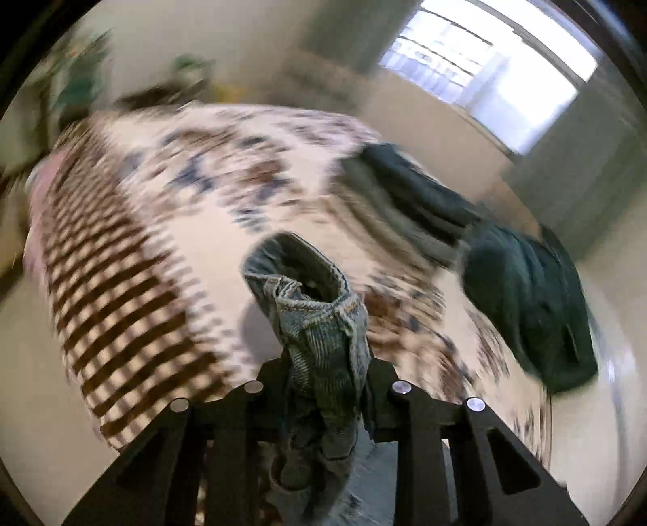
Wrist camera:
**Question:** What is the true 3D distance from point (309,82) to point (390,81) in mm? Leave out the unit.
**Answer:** 661

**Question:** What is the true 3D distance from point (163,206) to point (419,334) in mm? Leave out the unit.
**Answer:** 524

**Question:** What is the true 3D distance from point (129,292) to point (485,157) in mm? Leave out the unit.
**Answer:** 1941

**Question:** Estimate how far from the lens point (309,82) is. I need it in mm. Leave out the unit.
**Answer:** 1597

